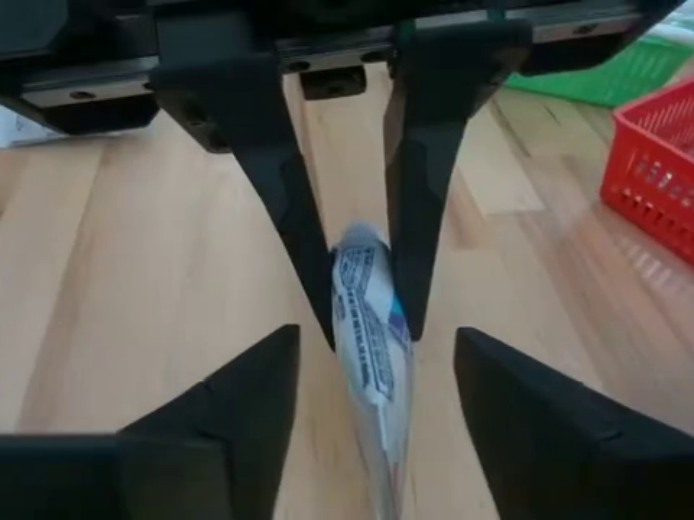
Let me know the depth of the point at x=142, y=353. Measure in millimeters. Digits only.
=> 212
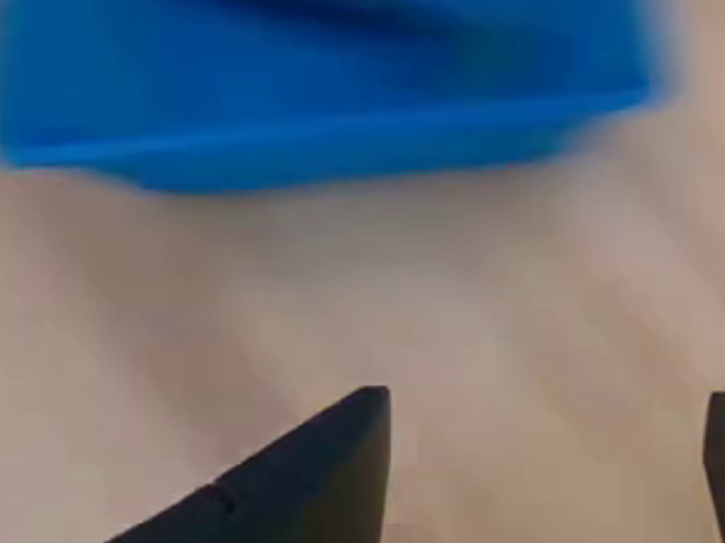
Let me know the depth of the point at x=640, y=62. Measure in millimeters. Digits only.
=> 172
